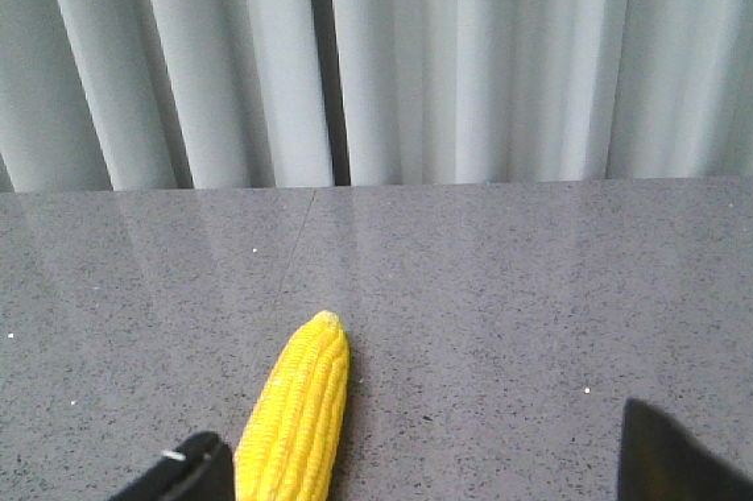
How far do the fingertips need to slide left or right to match up with the corn?
1. right 7.0 cm 2. left 7.0 cm
Answer: 2.
Along the gripper's pointing direction, would the corn lie beyond a 10 cm advance?
1. No 2. Yes
Answer: 2.
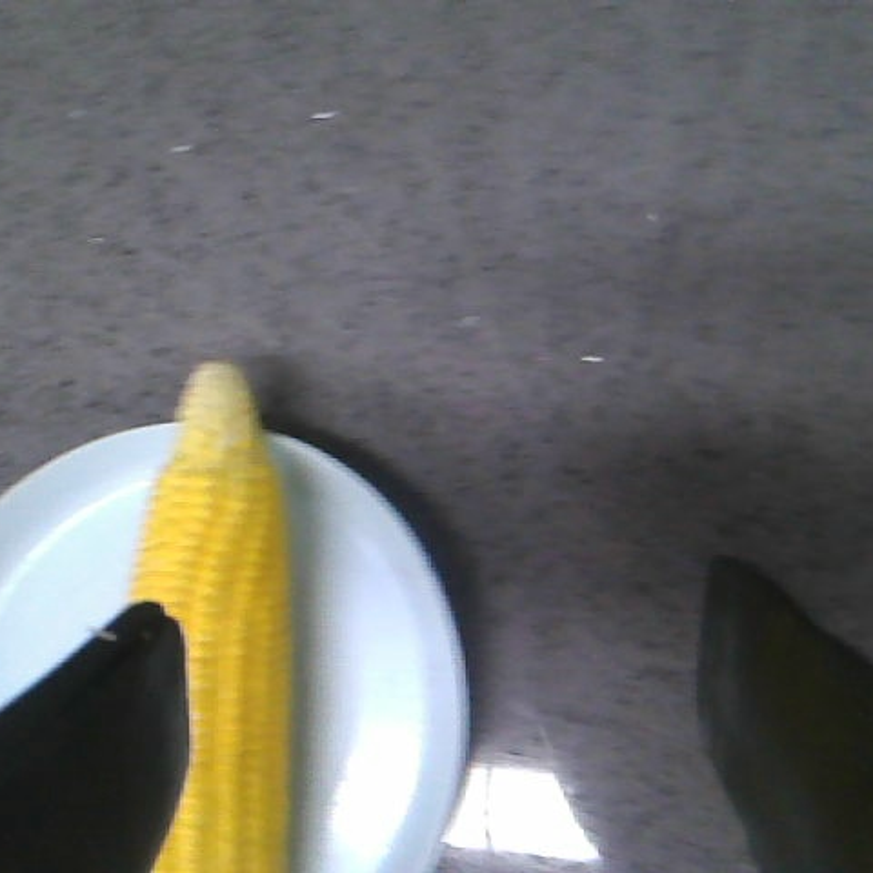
How far do the fingertips need to slide left or right to match up with the plate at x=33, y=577?
1. left 13.6 cm 2. right 13.6 cm
Answer: 1.
Along the gripper's pointing direction, would the corn lie beyond a 24 cm advance?
1. Yes 2. No
Answer: 2.
